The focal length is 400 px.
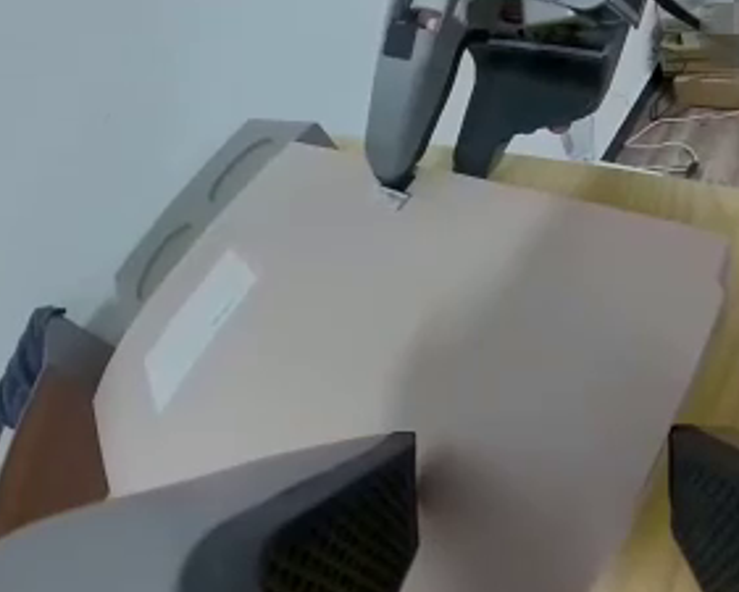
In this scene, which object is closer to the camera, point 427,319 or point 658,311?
point 658,311

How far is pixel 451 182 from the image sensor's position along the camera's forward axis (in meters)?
0.19

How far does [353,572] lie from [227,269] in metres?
0.21

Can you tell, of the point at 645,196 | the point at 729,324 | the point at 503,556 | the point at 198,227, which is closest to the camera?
the point at 503,556

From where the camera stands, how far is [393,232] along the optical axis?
19.0 cm

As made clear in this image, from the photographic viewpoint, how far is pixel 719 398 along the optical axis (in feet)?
0.37

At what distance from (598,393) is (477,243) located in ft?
0.26

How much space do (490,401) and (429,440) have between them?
0.077 ft

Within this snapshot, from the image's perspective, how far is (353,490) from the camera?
77mm

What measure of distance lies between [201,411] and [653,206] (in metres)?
0.25

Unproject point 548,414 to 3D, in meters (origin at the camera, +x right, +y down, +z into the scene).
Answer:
(0.050, 0.037, 0.109)

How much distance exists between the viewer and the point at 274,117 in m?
0.51

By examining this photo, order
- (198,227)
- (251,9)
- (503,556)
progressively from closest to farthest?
(503,556) < (198,227) < (251,9)

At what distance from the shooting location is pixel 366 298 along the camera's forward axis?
0.18 meters

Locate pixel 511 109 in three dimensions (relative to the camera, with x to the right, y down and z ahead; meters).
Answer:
(0.078, -0.112, 0.210)

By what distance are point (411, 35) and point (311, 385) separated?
0.527 ft

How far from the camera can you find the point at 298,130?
14.29 inches

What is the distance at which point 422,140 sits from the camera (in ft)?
0.63

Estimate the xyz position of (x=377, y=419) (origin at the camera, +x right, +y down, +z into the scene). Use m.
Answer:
(0.001, 0.043, 0.144)

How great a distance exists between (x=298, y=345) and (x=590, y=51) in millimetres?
209

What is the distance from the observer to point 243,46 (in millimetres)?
458

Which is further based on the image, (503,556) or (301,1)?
(301,1)
